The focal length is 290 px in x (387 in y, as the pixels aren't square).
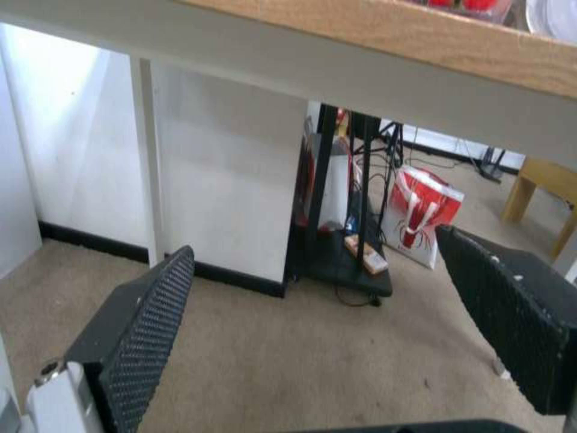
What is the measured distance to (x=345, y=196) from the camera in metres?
1.159

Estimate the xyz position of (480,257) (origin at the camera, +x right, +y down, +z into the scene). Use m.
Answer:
(0.057, 0.008, 0.087)

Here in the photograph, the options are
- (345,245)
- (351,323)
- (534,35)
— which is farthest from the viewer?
(345,245)

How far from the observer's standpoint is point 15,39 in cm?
80.9

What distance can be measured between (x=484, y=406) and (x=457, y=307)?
37.0 centimetres

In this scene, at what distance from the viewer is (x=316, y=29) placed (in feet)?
0.543

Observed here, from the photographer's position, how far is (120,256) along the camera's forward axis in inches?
41.46

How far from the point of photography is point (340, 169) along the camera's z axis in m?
1.114

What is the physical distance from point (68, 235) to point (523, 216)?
2729 mm

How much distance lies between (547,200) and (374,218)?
82.32 inches

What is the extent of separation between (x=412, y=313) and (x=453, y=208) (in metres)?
0.408

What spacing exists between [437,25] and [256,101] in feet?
2.300

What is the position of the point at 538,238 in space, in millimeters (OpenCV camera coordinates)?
(1608, 75, 1881)

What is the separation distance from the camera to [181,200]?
0.951 meters

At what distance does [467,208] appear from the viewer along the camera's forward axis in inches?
80.15

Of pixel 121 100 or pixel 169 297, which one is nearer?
pixel 169 297

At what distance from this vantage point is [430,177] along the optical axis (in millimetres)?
1339

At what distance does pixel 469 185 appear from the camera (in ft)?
7.901

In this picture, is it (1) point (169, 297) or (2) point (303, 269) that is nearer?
(1) point (169, 297)

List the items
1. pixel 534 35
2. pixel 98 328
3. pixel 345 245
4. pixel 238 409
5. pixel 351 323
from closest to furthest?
pixel 98 328 → pixel 534 35 → pixel 238 409 → pixel 351 323 → pixel 345 245

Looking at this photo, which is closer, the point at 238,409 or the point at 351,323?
the point at 238,409

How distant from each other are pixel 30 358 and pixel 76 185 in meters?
0.425

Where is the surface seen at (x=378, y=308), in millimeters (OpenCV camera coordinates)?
(338, 245, 1112)
